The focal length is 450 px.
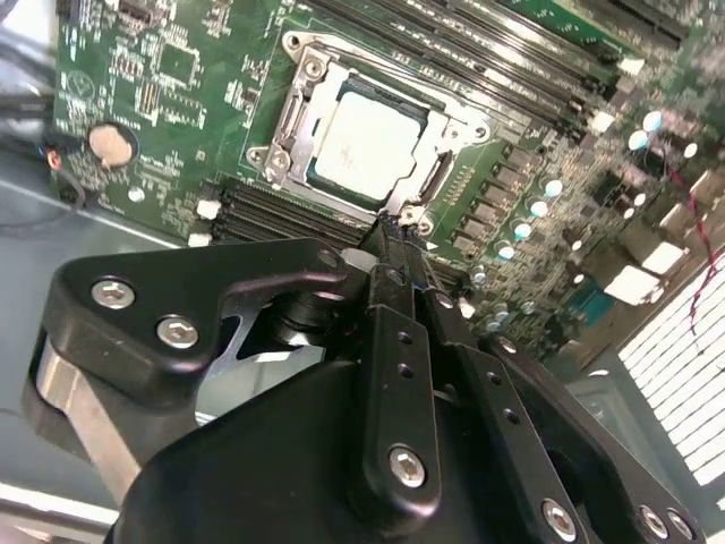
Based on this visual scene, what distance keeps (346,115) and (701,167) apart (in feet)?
0.549

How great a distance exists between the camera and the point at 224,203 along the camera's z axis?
0.225 meters

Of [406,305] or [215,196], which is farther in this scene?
[215,196]

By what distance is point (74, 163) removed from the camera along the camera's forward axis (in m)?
0.227

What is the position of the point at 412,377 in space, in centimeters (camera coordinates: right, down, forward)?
(1.0, 2.0, 8.2)

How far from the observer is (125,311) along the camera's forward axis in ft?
0.224

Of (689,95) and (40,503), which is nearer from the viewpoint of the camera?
(40,503)

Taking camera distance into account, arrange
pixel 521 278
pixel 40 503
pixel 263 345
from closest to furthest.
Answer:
pixel 263 345
pixel 40 503
pixel 521 278

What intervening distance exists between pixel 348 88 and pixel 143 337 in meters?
0.162

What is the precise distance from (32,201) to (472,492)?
251 mm

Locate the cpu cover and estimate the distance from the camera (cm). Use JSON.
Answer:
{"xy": [453, 129], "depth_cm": 20.6}

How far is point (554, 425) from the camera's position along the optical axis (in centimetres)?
9.8

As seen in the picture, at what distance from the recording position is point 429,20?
18.5cm

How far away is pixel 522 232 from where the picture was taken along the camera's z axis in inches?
9.05

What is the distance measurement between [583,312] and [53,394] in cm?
26.1

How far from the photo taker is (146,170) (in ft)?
0.750

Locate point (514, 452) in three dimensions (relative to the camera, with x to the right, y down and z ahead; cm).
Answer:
(2.5, 3.0, 7.3)

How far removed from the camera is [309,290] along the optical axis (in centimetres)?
10.6
